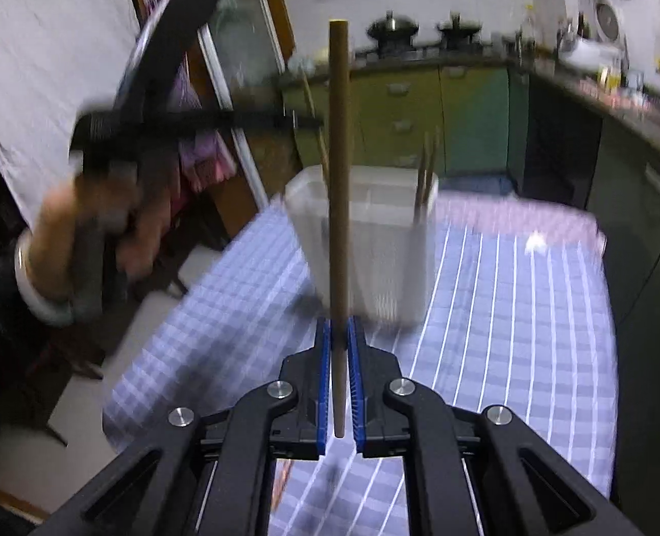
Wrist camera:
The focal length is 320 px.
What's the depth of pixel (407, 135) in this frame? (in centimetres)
161.0
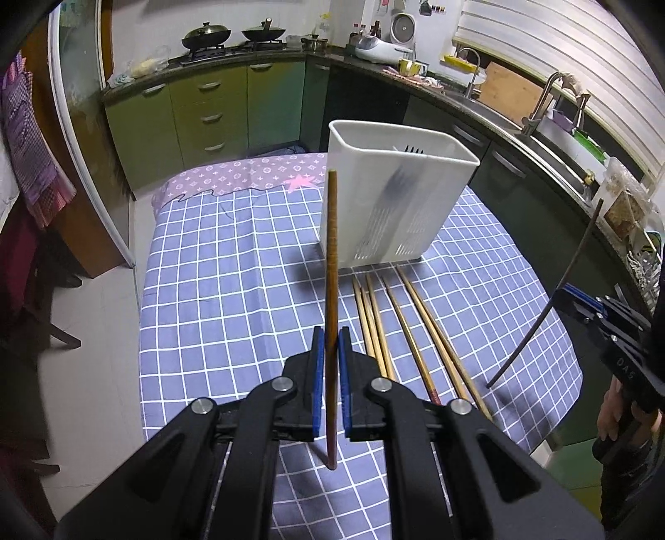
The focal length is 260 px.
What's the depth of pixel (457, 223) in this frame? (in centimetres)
38.5
